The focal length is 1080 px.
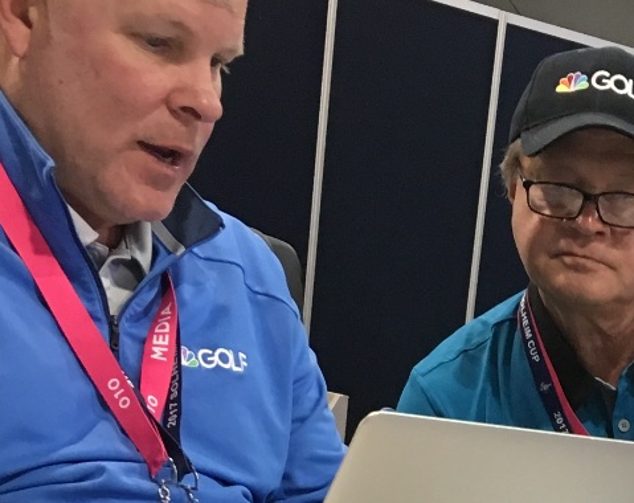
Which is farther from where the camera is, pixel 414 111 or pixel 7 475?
pixel 414 111

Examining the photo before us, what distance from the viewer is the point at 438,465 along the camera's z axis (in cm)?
72

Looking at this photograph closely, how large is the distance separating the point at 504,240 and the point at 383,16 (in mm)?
1170

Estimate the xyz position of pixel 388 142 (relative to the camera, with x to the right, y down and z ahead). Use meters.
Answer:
(0.31, -0.47, 4.61)

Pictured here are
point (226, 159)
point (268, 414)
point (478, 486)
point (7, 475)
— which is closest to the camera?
point (478, 486)

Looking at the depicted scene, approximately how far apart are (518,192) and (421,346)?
10.3ft

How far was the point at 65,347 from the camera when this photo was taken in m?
1.20

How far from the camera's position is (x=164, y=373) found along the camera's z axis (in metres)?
1.26

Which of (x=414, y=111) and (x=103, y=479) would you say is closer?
(x=103, y=479)

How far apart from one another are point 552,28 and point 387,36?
2.97 ft

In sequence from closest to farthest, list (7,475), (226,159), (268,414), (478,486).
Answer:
1. (478,486)
2. (7,475)
3. (268,414)
4. (226,159)

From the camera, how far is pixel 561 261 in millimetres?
1537

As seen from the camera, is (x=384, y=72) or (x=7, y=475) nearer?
(x=7, y=475)

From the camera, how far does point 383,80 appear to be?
4.55 metres

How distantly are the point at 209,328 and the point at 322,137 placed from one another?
10.3 ft

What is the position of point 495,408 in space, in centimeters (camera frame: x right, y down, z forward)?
(28, 24, 165)

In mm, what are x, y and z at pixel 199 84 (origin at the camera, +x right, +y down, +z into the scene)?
(-139, -198, 1300)

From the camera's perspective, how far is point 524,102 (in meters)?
1.65

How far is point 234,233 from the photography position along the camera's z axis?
1523mm

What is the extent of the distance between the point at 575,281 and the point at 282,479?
0.50 metres

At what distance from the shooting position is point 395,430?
691 millimetres

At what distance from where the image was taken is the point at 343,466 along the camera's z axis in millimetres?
688

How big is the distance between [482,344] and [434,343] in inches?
119
